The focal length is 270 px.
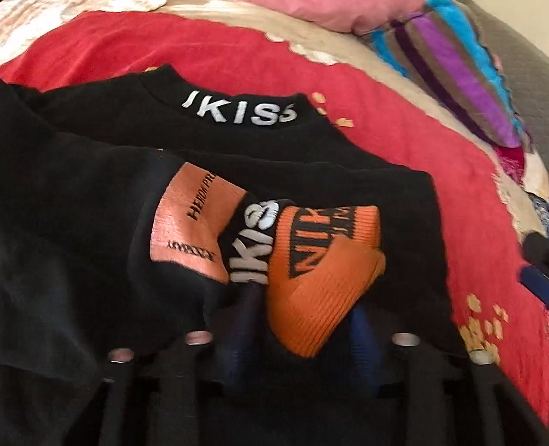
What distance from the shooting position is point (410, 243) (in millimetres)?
186

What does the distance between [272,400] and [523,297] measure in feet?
1.318

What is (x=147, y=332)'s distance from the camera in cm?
10.1

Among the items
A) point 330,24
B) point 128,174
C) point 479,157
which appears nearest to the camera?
point 128,174

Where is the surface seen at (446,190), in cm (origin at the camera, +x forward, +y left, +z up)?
(29.0, -22.2, 4.3)

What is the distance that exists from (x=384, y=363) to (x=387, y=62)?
0.772 meters

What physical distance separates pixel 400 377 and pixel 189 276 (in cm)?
8.5

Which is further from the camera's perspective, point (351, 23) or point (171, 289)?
point (351, 23)

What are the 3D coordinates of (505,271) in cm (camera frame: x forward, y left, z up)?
(26.3, -32.1, -6.9)

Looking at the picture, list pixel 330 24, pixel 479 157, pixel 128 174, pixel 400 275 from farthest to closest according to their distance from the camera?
pixel 330 24 → pixel 479 157 → pixel 400 275 → pixel 128 174

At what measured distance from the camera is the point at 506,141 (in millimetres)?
569

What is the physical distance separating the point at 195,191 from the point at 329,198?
0.096 meters

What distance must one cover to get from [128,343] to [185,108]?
0.160 metres

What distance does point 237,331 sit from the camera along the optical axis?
8.0 cm

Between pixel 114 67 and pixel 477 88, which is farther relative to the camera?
pixel 477 88

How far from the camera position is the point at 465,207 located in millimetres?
292

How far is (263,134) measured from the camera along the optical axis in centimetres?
19.2

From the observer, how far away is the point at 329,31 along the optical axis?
533mm

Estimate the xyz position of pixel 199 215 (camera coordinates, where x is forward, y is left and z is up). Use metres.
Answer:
(0.117, 0.034, 0.004)

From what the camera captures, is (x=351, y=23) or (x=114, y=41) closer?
(x=114, y=41)

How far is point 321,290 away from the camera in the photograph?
106 millimetres

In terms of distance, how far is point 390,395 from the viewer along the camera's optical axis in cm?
5.9

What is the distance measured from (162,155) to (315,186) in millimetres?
103
